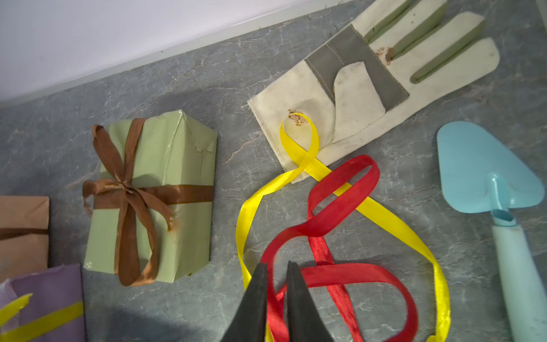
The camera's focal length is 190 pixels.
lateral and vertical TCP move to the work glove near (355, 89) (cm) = 9 to the right; 6 up
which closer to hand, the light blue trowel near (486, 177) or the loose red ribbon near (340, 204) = loose red ribbon
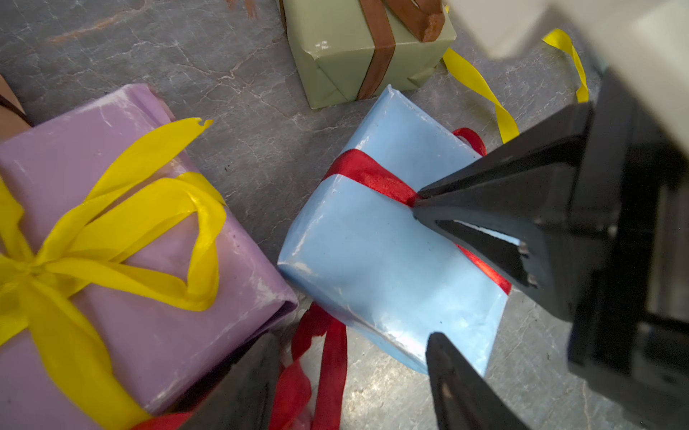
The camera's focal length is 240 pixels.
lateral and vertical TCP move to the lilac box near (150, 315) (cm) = 8 to the left; 0 up
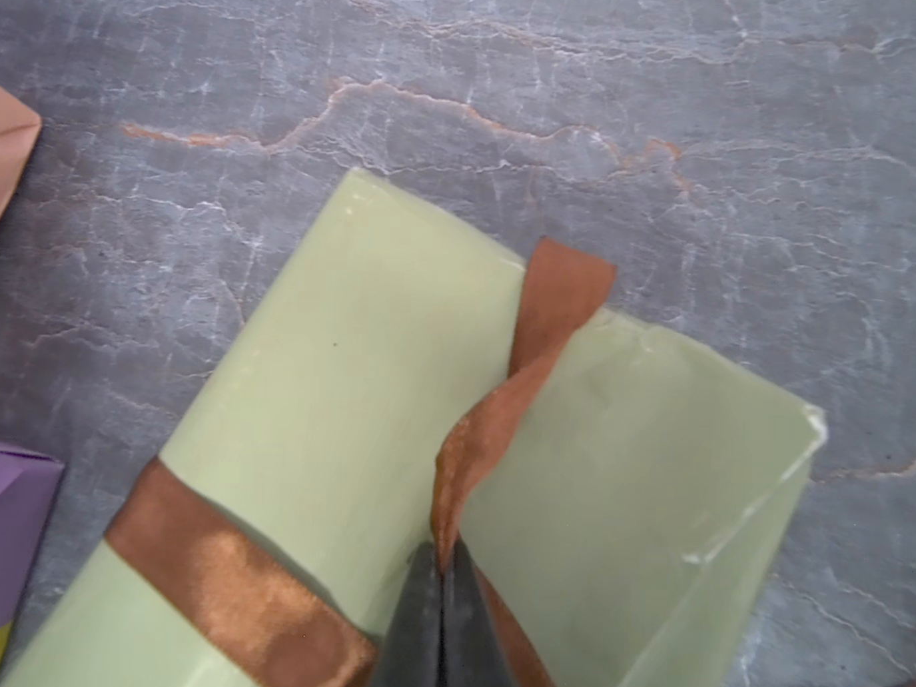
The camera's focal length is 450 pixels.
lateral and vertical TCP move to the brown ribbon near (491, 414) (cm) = 1 to the right; 2 up
